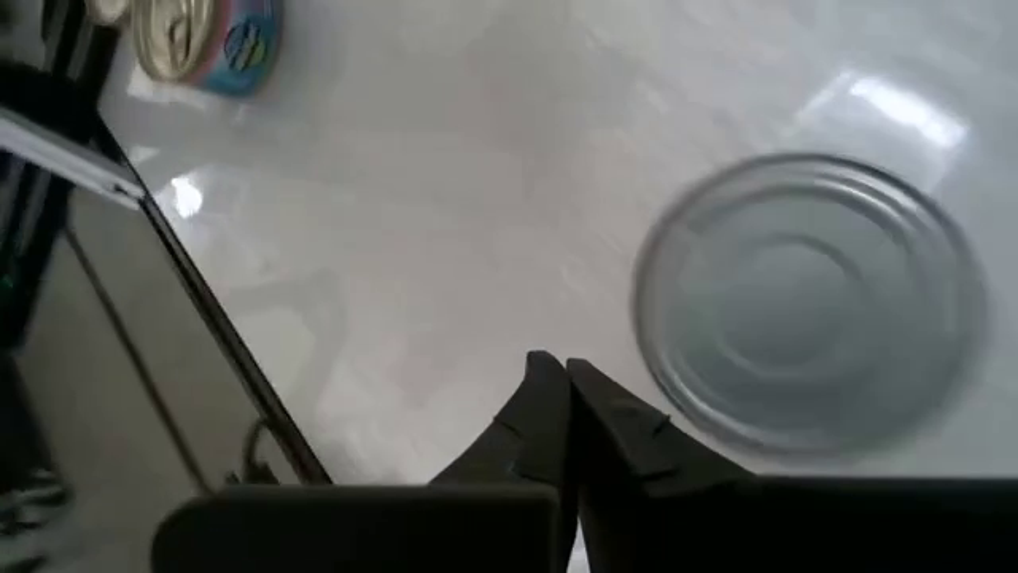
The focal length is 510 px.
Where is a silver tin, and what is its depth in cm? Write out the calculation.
Position in the image: (807, 293)
Opposite edges: (808, 156), (808, 451)
Span in pixels = 451 - 156 = 295 px
Physical span ≈ 10.1 cm
Depth = focal length × physical span / span in pixels = 510 × 10.1 / 295 = 17.5 cm
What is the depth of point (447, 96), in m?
0.24
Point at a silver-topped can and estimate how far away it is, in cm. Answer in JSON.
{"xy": [207, 40], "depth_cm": 27.1}
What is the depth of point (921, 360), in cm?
16.0
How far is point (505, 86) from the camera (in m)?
0.23
